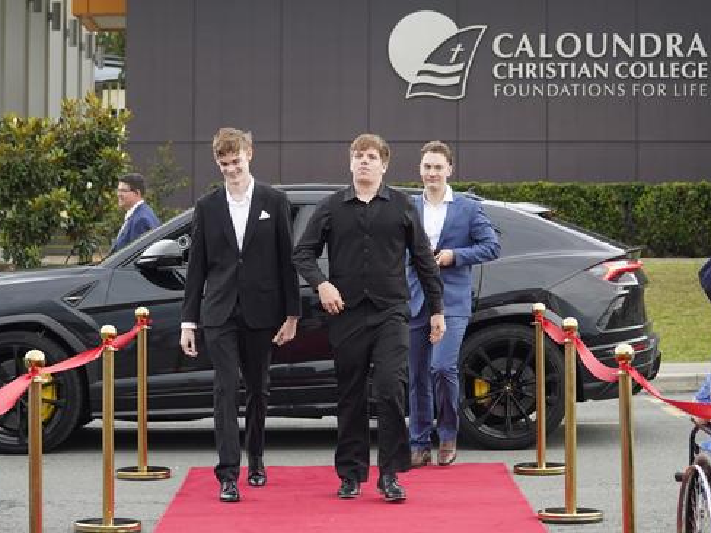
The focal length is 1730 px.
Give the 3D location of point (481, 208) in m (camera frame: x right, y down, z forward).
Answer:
(0.80, -0.37, 10.99)

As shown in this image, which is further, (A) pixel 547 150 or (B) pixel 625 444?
(A) pixel 547 150

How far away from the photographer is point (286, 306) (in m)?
9.56

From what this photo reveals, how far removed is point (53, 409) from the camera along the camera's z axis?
11.3 meters

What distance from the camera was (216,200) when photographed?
31.6ft

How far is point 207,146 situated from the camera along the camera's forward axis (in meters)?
29.0

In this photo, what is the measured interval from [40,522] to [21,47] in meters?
35.1

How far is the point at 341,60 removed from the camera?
95.9 feet

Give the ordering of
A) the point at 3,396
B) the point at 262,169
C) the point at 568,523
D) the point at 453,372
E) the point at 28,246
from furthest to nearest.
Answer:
the point at 262,169 → the point at 28,246 → the point at 453,372 → the point at 568,523 → the point at 3,396

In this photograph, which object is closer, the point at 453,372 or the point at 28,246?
the point at 453,372

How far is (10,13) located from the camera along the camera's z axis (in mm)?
40346

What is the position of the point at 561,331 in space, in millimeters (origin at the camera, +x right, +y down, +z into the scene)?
(1250, 393, 10515)

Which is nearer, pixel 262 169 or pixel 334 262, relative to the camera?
pixel 334 262

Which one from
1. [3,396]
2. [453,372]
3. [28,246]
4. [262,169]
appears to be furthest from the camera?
[262,169]

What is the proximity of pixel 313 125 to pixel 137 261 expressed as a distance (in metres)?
18.0

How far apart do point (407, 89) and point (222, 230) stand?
783 inches

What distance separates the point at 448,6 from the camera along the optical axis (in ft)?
96.1

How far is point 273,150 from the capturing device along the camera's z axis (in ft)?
95.6

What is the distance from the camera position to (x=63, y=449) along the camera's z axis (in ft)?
38.5

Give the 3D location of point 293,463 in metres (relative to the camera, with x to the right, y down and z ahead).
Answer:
(-0.39, 1.25, 10.96)

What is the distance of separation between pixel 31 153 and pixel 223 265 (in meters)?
14.5

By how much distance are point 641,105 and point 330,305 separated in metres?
20.9

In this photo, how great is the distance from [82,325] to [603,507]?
12.6ft
